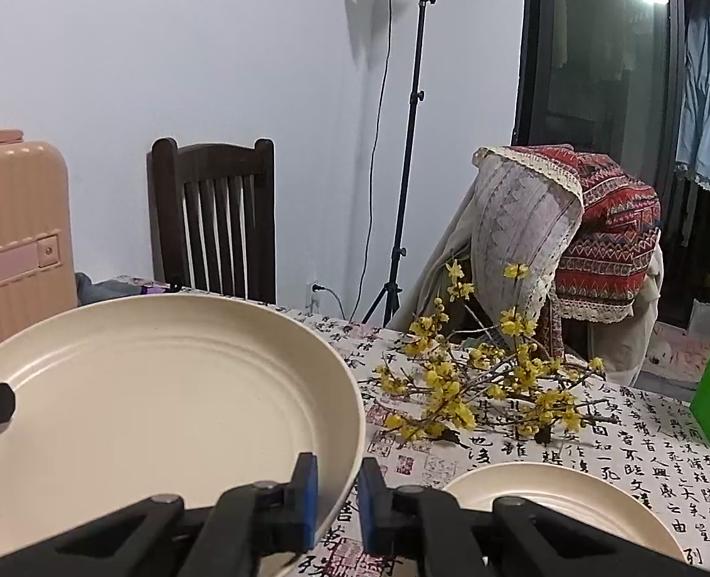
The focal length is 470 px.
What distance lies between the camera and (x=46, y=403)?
0.176m

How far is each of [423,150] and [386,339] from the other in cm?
133.7

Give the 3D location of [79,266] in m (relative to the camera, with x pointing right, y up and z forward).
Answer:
(-0.442, 0.049, 0.661)

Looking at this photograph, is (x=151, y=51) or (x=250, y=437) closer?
(x=250, y=437)

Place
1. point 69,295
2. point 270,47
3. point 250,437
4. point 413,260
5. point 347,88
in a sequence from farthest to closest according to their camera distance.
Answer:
point 413,260 > point 347,88 > point 270,47 > point 69,295 > point 250,437

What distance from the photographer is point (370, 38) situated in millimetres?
1691

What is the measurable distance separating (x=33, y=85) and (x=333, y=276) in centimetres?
144.6

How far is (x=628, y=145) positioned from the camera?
1.694 metres

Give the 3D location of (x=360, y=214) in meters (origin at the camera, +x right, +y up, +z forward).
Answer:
(0.023, 0.304, 1.905)

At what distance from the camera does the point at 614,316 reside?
0.937 m

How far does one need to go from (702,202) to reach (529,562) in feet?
11.297

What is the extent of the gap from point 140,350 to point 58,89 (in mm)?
577

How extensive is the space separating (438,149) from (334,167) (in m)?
0.416

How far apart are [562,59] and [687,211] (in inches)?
52.03

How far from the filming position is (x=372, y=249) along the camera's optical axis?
1893 mm

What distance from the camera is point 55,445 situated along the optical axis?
0.523ft

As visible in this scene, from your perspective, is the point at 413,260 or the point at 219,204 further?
the point at 413,260

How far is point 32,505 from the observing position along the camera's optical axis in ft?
0.429

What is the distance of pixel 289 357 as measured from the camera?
8.09 inches

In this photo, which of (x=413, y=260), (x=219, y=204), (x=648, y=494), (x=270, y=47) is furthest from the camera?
(x=413, y=260)

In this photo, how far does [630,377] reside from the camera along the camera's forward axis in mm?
1045

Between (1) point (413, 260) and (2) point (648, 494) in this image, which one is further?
(1) point (413, 260)

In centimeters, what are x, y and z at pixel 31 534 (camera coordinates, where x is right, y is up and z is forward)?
(-11.6, -8.4, 11.9)
